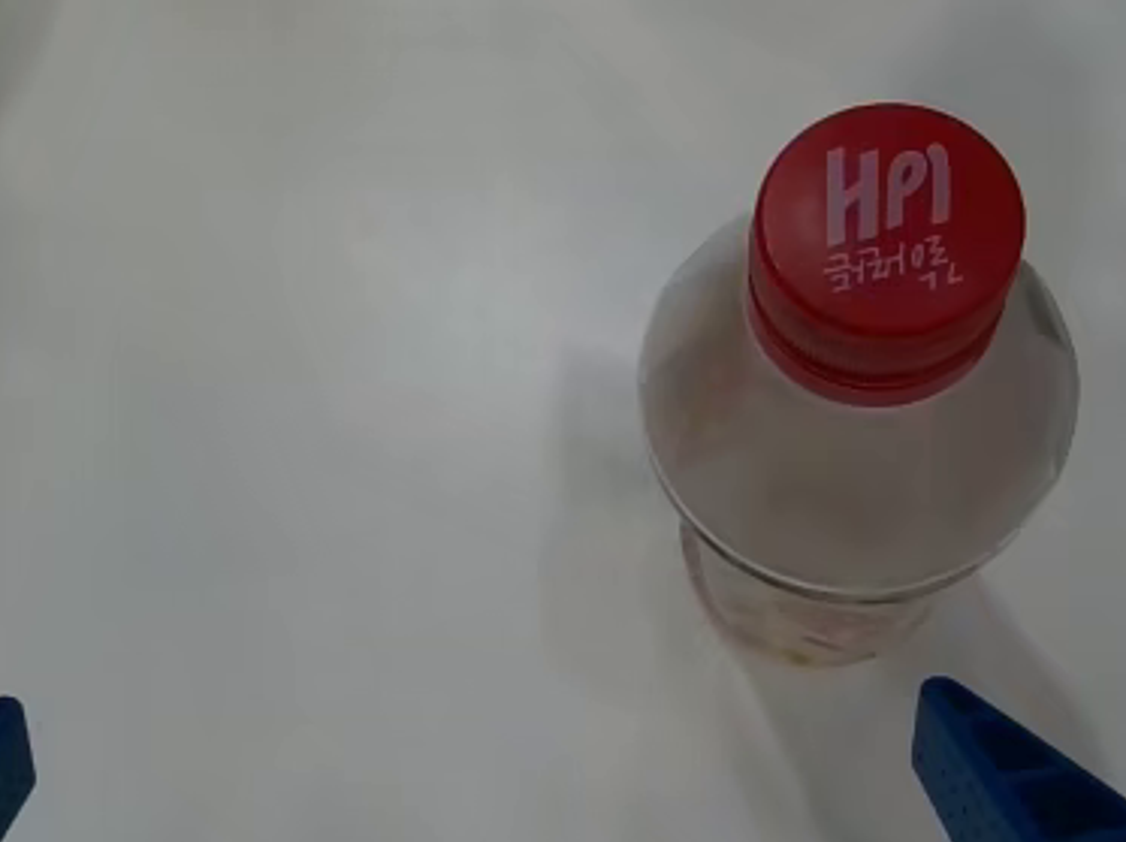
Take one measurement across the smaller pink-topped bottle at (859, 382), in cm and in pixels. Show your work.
Real size ≈ 6.4 cm
Endpoints: (650, 452), (1057, 316)
Apparent size = sqrt((1057 - 650)^2 + (452 - 316)^2) = 429 px
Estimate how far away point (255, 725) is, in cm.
33.8
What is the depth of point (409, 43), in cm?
40.0
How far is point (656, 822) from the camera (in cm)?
30.9
